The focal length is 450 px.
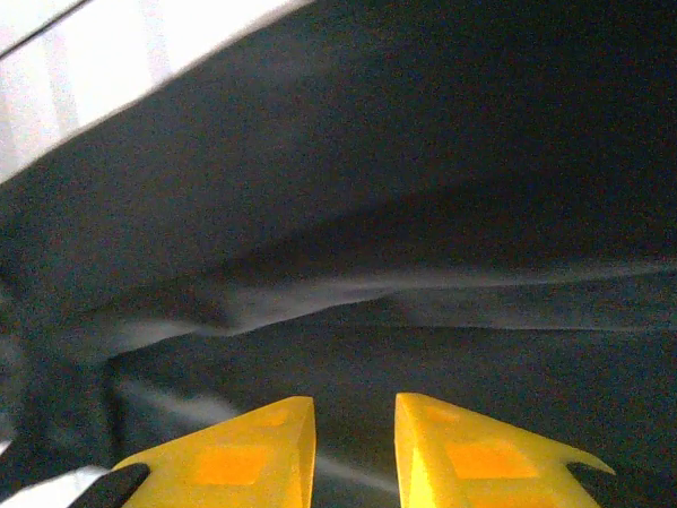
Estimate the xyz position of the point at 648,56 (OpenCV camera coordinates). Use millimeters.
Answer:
(82, -53, 116)

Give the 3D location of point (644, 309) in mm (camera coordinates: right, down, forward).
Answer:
(88, 16, 126)

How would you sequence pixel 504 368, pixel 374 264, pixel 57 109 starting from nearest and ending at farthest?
pixel 504 368 → pixel 374 264 → pixel 57 109

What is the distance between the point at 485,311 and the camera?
15.2cm

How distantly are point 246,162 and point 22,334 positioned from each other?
30.4 cm

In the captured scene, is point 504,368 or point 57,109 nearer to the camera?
point 504,368

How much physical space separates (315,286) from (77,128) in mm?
204

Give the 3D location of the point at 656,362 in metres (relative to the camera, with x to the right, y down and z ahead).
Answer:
(0.092, 0.031, 0.126)

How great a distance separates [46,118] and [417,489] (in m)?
0.338

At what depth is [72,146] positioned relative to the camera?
282 mm

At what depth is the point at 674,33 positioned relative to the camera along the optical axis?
11.2 centimetres

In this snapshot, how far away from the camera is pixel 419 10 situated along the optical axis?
0.148 meters

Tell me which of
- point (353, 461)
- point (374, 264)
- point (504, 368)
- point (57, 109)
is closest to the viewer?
point (504, 368)

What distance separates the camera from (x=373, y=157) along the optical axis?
0.544 ft

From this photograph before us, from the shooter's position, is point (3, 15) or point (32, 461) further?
point (32, 461)

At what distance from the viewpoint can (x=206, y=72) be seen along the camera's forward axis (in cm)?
20.8

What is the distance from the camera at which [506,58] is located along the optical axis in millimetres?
135

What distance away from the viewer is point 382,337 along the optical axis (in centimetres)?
17.6

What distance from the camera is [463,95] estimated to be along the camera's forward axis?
0.474 feet

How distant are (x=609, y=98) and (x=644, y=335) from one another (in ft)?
0.224

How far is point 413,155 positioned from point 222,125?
0.096 meters

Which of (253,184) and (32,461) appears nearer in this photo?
(253,184)

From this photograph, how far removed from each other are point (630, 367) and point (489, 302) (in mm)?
44
